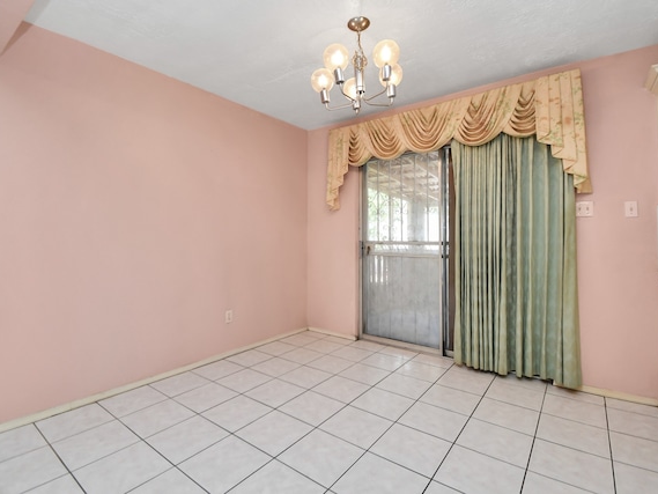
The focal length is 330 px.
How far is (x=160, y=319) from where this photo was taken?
8.67 feet

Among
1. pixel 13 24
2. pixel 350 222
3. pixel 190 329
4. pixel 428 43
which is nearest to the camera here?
pixel 13 24

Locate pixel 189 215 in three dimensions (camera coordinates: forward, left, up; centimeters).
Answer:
(284, 121, 27)

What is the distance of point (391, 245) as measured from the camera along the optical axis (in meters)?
3.57

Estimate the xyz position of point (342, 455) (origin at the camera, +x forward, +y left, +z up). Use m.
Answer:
(1.75, -0.07, -1.10)

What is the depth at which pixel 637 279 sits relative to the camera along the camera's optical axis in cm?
234

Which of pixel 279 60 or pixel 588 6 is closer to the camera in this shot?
pixel 588 6

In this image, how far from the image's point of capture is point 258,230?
3.47 metres

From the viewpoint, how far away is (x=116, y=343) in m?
2.39

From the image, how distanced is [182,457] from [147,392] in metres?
0.92

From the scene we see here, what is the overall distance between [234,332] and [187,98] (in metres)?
2.17

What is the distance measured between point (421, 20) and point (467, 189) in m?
1.43

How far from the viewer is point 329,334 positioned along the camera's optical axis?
3.90 m

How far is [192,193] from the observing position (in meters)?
2.86

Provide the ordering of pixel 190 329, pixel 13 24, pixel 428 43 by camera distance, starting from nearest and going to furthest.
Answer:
pixel 13 24 < pixel 428 43 < pixel 190 329

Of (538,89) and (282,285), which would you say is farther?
(282,285)

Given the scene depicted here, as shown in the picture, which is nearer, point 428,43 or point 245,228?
point 428,43

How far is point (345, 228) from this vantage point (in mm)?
3793

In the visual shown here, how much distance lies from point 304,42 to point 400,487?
8.54 feet

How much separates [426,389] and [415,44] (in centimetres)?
247

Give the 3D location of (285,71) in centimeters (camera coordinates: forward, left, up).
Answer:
(259, 35, 138)

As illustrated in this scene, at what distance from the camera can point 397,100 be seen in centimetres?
317

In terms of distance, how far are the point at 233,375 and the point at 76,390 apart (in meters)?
1.06
